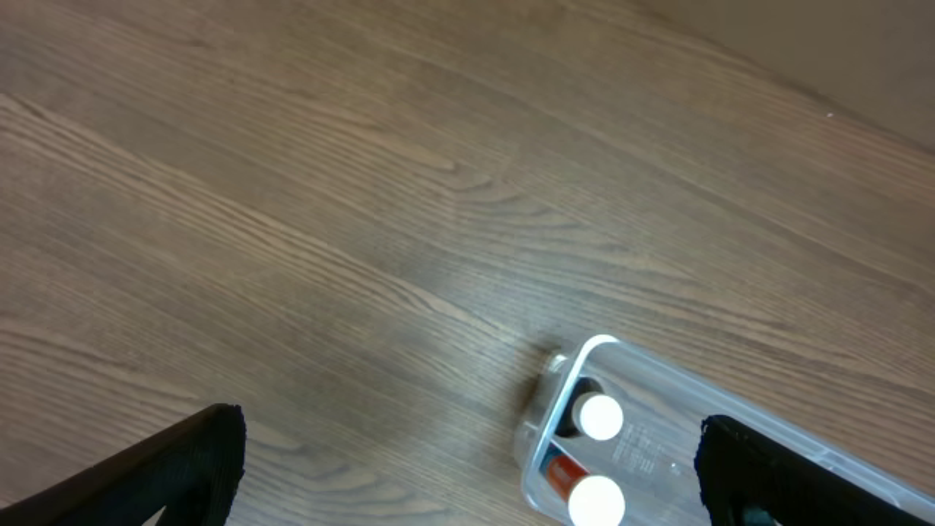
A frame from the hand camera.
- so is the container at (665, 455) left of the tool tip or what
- No.
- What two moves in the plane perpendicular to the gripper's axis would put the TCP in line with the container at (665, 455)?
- Right 18.0 centimeters / down 27.7 centimeters.
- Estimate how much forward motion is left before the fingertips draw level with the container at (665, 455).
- About 24.2 centimeters.
